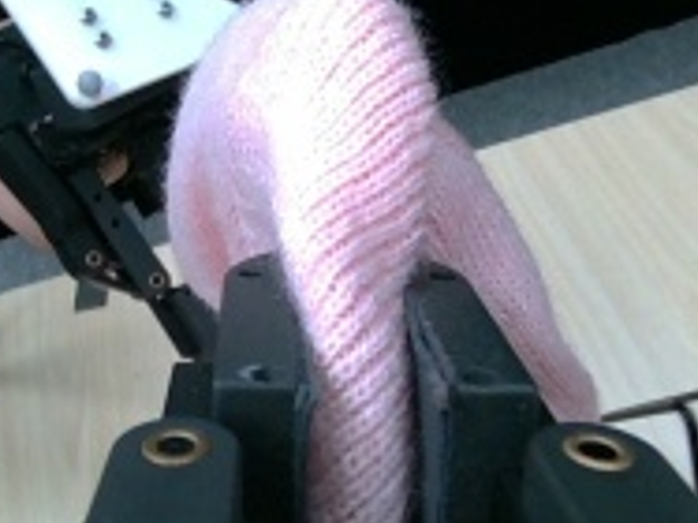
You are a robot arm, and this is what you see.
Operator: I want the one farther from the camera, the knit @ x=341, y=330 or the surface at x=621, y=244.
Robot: The surface at x=621, y=244.
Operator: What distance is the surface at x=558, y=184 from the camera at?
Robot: 0.524 m.
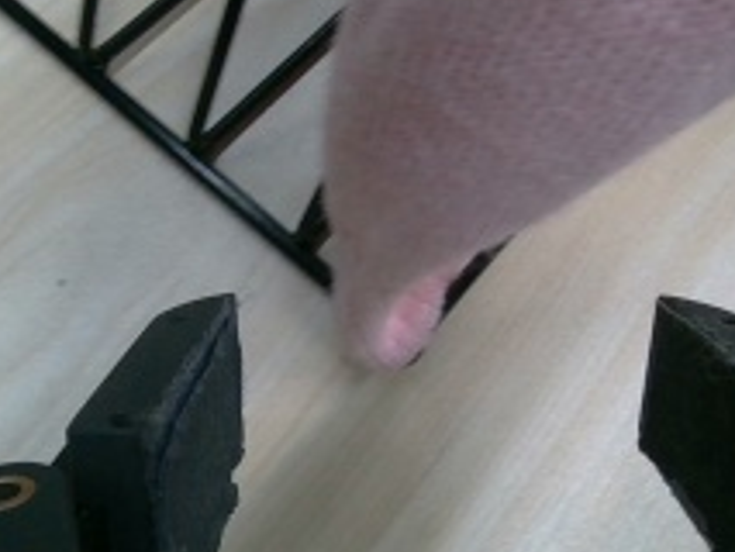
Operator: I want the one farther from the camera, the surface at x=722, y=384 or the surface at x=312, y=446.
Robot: The surface at x=312, y=446.
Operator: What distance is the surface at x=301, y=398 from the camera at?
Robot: 0.158 m.
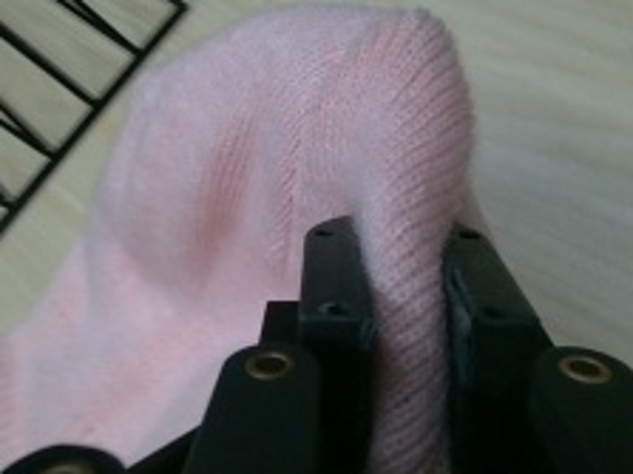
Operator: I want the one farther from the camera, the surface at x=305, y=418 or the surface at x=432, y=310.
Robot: The surface at x=432, y=310.
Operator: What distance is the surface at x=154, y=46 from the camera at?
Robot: 0.292 m.
